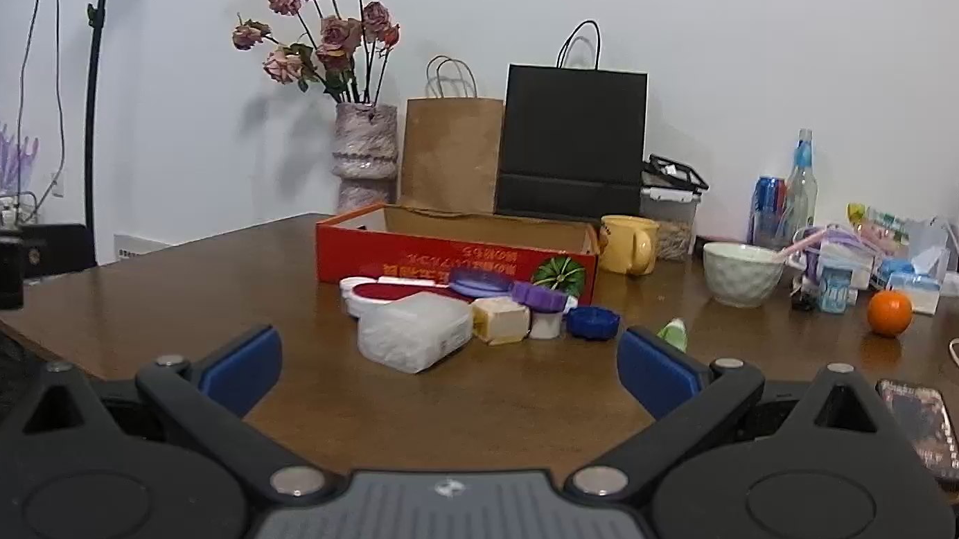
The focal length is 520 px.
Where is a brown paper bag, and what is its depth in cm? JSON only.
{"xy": [452, 135], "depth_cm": 98.3}
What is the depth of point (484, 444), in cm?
29.5
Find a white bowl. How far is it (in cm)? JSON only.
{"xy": [741, 272], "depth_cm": 56.6}
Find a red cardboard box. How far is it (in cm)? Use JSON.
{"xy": [371, 241], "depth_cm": 58.6}
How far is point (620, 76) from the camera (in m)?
0.840
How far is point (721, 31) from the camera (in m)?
0.870
